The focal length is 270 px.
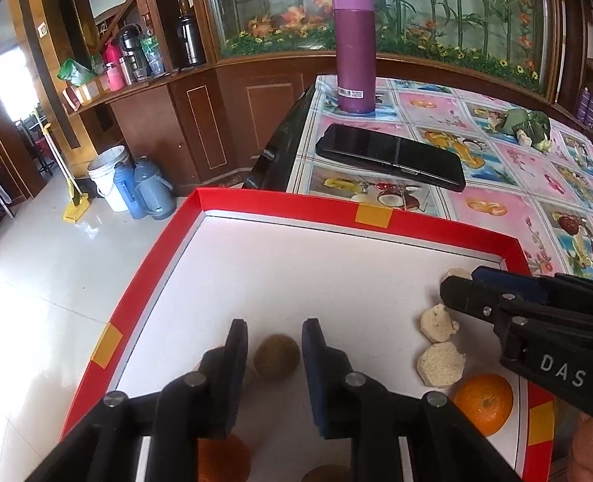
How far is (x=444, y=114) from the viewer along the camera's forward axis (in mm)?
407

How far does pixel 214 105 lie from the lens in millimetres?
1237

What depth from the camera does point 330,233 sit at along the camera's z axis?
20.2 cm

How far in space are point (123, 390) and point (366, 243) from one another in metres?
0.19

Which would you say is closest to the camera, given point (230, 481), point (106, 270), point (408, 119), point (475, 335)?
point (230, 481)

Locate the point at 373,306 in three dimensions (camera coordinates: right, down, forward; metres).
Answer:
(0.048, 0.040, 0.161)

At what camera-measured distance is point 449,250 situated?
0.19 metres

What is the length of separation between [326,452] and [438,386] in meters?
0.07

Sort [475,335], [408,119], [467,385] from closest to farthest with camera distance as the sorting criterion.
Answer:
[467,385] → [475,335] → [408,119]

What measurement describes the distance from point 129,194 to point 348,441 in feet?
5.31

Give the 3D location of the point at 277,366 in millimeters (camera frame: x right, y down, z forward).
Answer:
(-8, 62, 124)

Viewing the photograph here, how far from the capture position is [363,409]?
0.06 meters

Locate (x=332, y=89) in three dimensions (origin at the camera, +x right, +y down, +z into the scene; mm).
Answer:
(73, -287, 458)

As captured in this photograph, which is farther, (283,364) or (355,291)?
(355,291)

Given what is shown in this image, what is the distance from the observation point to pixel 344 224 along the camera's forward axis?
0.647 feet

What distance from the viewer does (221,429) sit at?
5.8 centimetres

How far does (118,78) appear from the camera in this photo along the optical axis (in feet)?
3.58

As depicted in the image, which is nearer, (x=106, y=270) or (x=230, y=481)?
(x=230, y=481)

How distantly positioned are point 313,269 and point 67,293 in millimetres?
1622

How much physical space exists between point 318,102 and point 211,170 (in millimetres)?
1198

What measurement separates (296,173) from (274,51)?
45.63 inches

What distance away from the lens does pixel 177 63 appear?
1.11 m

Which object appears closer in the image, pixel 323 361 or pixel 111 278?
pixel 323 361
